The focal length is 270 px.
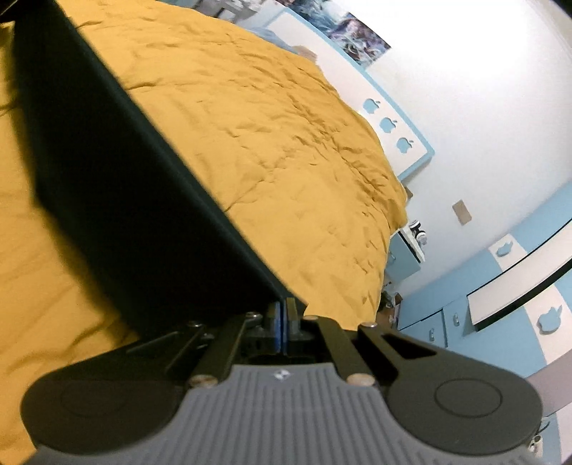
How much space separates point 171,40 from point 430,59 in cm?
160.7

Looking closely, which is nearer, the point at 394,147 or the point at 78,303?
the point at 78,303

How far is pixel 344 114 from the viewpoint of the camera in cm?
128.7

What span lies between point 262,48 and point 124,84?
1029 mm

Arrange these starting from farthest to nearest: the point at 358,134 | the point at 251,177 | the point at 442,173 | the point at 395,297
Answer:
the point at 395,297 > the point at 442,173 > the point at 358,134 > the point at 251,177

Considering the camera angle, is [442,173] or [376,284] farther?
[442,173]

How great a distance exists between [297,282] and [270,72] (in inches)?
44.47

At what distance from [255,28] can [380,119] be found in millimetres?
996

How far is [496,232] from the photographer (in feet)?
4.93

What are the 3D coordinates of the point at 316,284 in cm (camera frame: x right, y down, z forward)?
(5.8, 7.5, 45.3)

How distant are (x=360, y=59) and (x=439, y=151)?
843mm

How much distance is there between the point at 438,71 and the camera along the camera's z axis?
129.6cm

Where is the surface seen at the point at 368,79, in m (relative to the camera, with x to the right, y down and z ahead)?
(0.585, -1.092, 1.498)

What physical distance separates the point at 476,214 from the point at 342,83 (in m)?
1.32

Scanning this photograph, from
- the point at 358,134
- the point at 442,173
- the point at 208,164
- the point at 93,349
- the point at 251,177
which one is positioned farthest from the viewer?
the point at 442,173

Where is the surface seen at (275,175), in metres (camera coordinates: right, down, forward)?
(-0.016, -0.147, 0.588)

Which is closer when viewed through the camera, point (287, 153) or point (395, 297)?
point (287, 153)

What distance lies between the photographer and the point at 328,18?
4.664 ft

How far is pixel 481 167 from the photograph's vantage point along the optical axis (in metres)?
1.41

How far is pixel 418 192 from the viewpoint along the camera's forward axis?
1.68m

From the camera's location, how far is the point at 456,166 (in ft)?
4.90

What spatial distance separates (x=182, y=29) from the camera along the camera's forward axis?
0.77 meters

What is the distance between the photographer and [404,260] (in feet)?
4.81
